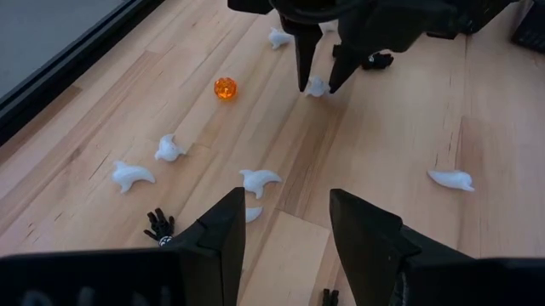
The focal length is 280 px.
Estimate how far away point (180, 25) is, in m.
0.342
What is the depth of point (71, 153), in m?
0.242
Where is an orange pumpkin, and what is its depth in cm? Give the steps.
Pixel: (225, 87)
Edge pixels: (214, 88), (236, 88)
Size in pixels = 236 − 214 = 22 px
Real size ≈ 2.2 cm
Distance from the camera = focal length × real size / size in pixels = 280 × 2.2 / 22 = 28.0 cm
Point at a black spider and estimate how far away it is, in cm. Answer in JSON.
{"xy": [158, 225], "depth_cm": 20.8}
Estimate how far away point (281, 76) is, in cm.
29.7
